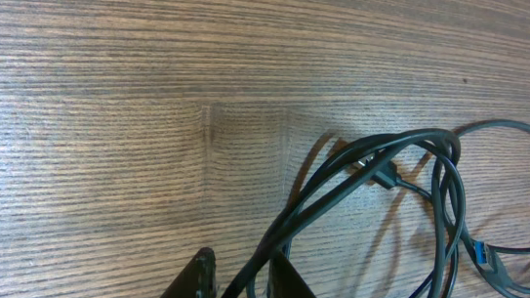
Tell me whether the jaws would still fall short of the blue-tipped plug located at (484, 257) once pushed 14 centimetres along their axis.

no

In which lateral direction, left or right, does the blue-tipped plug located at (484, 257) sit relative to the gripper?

right

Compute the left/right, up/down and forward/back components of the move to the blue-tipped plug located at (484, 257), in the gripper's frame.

right by 15.1 centimetres, down by 7.4 centimetres, forward by 7.9 centimetres

